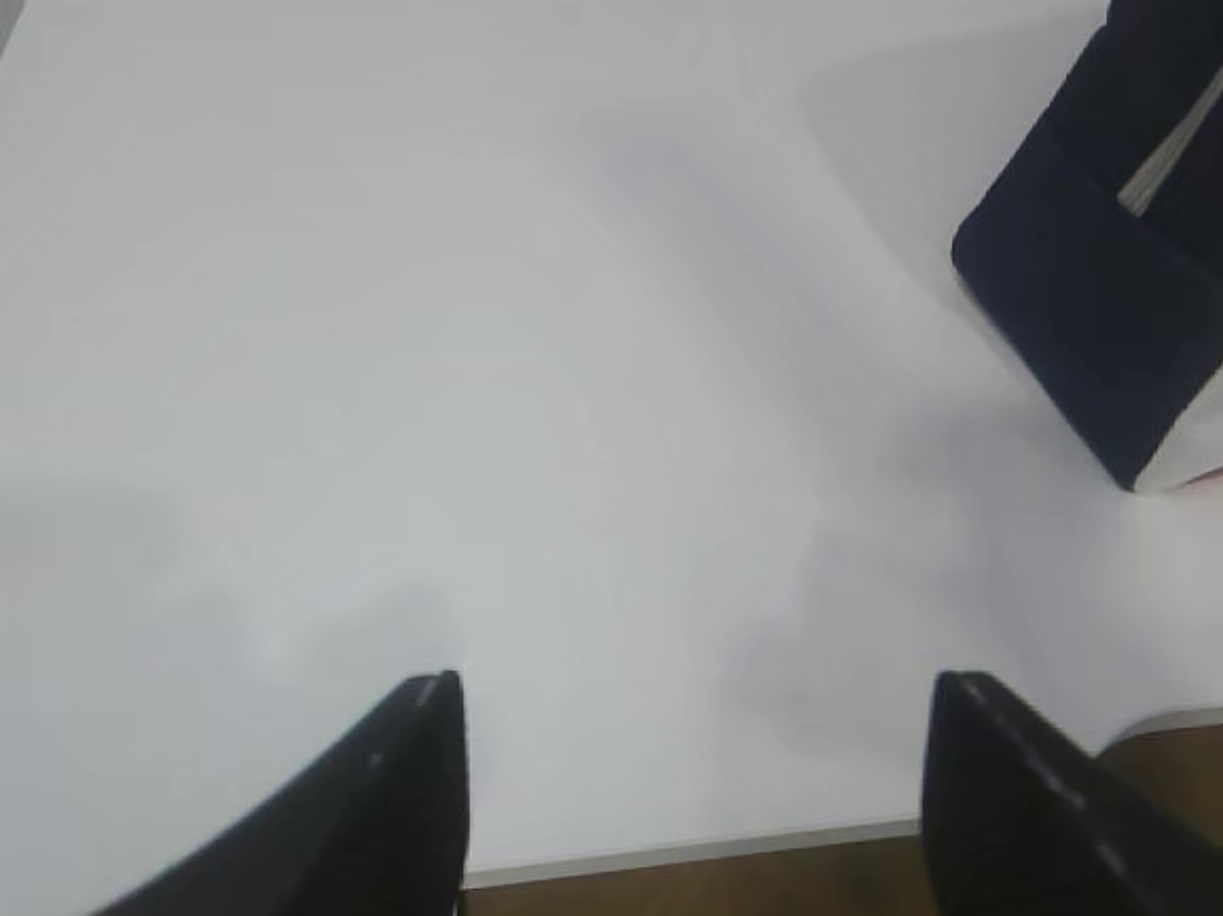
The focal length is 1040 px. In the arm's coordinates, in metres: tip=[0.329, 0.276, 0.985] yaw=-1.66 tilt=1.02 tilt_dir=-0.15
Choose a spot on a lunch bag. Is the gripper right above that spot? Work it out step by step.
Lunch bag: at (1145, 276)
Spot straight below the gripper: below the picture
Error right in the picture: about 0.172 m
Error up in the picture: about 0.230 m
Picture right, in the arm's axes = (cos(yaw), sin(yaw)) = (cos(-1.66), sin(-1.66)) = (-0.089, -0.996)
Picture up, in the arm's axes = (-sin(yaw), cos(yaw)) = (0.996, -0.089)
Move = error right * picture right + error up * picture up = 0.172 * (-0.089, -0.996) + 0.230 * (0.996, -0.089) = (0.214, -0.192) m
New position = tip + move = (0.329, 0.276) + (0.214, -0.192) = (0.543, 0.084) m
Distance to move = sqrt(0.214^2 + (-0.192)^2) = 0.288 m
Lined up (within 0.02 m)? 0.288 >= 0.02, so no
